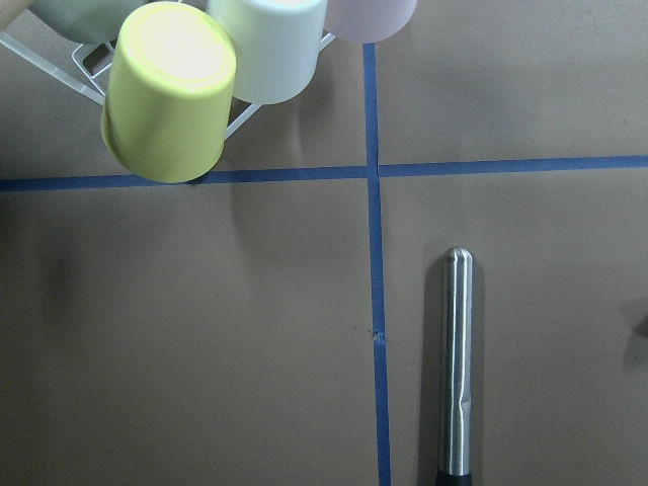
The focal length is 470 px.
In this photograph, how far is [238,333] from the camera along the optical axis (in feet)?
1.250

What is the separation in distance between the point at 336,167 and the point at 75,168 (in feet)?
0.698

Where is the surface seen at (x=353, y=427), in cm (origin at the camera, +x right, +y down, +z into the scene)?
(2.4, 14.7, 37.9)

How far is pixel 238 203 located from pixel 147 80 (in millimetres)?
164

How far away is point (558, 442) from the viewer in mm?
377

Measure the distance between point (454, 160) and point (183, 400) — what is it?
292 mm

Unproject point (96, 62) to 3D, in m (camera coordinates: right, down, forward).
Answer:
(-0.184, -0.149, 0.380)

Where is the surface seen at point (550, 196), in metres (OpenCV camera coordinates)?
(0.181, -0.039, 0.378)

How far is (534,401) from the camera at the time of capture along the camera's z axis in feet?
1.238

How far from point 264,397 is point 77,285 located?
17.8cm

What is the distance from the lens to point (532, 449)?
0.377 meters

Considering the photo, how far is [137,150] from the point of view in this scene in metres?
0.265

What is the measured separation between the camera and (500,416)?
0.378 metres

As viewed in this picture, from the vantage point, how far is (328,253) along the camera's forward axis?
0.380 m

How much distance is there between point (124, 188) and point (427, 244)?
9.85 inches

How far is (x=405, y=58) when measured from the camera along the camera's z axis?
1.248ft

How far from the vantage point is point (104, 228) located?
0.383 metres

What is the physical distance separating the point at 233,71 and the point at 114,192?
0.192 m
